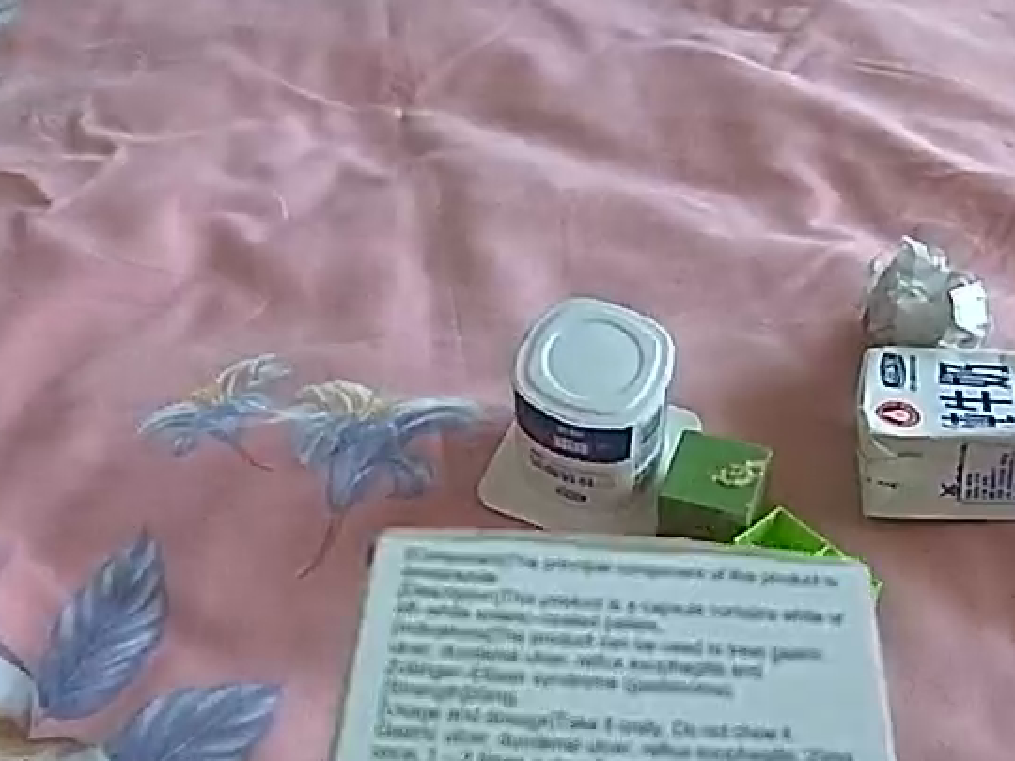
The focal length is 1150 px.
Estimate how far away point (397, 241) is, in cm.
49.7
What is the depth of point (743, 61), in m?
0.565
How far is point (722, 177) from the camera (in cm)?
51.0
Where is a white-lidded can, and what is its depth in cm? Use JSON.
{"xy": [591, 378], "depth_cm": 35.1}
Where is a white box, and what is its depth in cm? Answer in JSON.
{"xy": [955, 429], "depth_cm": 36.0}
